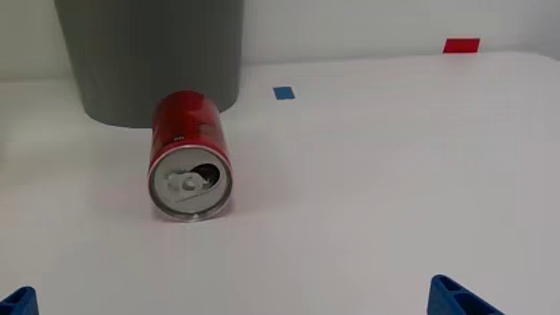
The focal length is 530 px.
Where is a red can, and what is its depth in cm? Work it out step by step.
Location: (189, 164)
Endpoints: (151, 155), (227, 155)
Size in the image = 227 - 151 = 76 px
True size ≈ 4.6 cm
Distance from the camera = focal length × true size / size in the image = 530 × 4.6 / 76 = 32.1 cm
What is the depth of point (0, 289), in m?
0.281
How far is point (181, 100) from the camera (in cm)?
38.3
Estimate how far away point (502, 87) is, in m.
0.540
